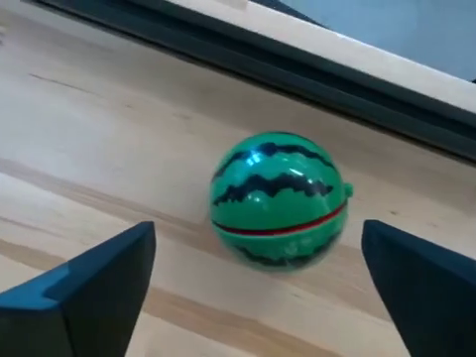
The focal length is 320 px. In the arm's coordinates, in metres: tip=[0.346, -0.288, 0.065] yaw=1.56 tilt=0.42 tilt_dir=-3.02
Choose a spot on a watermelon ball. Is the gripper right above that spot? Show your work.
Watermelon ball: at (281, 199)
Where the gripper would land: (261, 231)
Error right in the image ≈ 0.007 m
Error up in the image ≈ 0.012 m
Image right, in the arm's axes = (cos(yaw), sin(yaw)) = (cos(1.56), sin(1.56)) = (0.011, 1.000)
Image up, in the arm's axes = (-sin(yaw), cos(yaw)) = (-1.000, 0.011)
Move = error right · image right + error up · image up = 0.007 · (0.011, 1.000) + 0.012 · (-1.000, 0.011) = (-0.012, 0.007) m
Target = tip + move = (0.346, -0.288) + (-0.012, 0.007) = (0.334, -0.281) m
Length of the move = √((-0.012)² + 0.007²) = 0.014 m
Lined up (within 0.02 m)? 0.014 < 0.02, so yes
